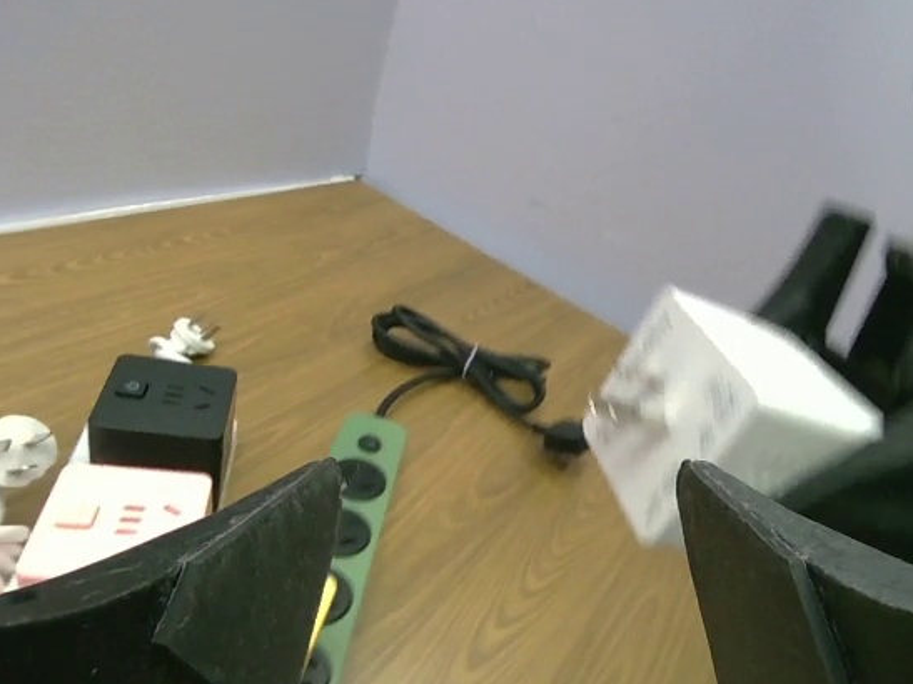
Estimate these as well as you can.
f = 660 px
If the picture were gradually cropped from its right side, which of the green power strip at pixel (369, 446) or the pink cube at pixel (102, 509) would survive longer?
The pink cube.

If I stand where the camera is, which way do I move my hand to go from the green power strip at pixel (369, 446) to the pink cube at pixel (102, 509), right or left?
Left.

Would it be accurate to say the green power strip at pixel (369, 446) is farther from the camera than the pink cube at pixel (102, 509)?
Yes.

